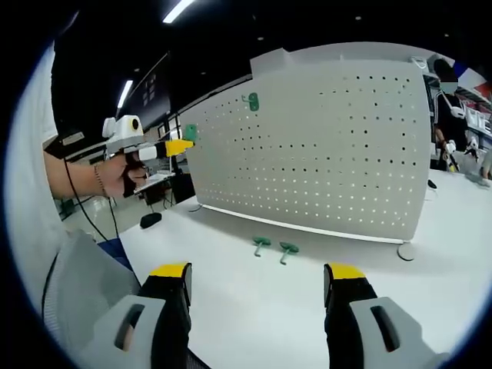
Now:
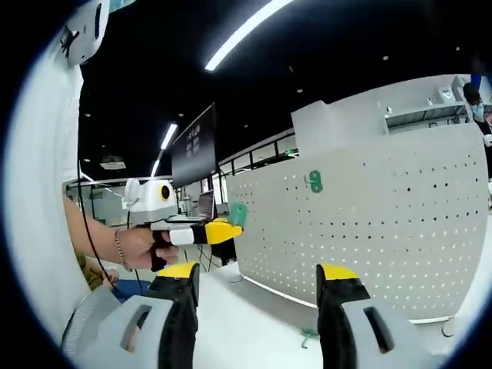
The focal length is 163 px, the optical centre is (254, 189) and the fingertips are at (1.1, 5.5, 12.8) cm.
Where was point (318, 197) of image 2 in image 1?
[256, 114]
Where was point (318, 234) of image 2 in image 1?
[259, 148]
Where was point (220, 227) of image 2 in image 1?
[176, 143]
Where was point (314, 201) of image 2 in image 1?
[253, 118]
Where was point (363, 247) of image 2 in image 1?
[303, 158]
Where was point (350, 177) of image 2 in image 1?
[283, 96]
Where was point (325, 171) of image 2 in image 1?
[262, 93]
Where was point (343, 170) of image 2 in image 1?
[277, 91]
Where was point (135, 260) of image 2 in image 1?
[112, 186]
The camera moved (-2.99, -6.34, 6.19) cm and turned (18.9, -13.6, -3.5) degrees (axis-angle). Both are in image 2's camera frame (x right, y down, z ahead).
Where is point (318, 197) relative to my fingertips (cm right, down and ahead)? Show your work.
Match in image 1: (256, 114)
Lens distortion: too large to triangulate
Depth ≈ 30.8 cm
Right of the camera ≈ 12.7 cm
Down from the camera ≈ 1.6 cm
From the fingertips = (right, down, depth) - fingertips = (12.7, 1.6, 30.8) - (1.1, 5.5, 12.8) = (11.6, -3.9, 18.0) cm
If I closed now, would that point be between the fingertips? no
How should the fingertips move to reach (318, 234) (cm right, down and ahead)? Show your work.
Match in image 1: (259, 148)
Lens distortion: too large to triangulate
Depth ≈ 31.1 cm
Right of the camera ≈ 13.2 cm
Down from the camera ≈ 9.3 cm
From the fingertips = (right, down, depth) - fingertips = (13.2, 9.3, 31.1) - (1.1, 5.5, 12.8) = (12.1, 3.8, 18.3) cm
If I closed now, would that point be between the fingertips? no
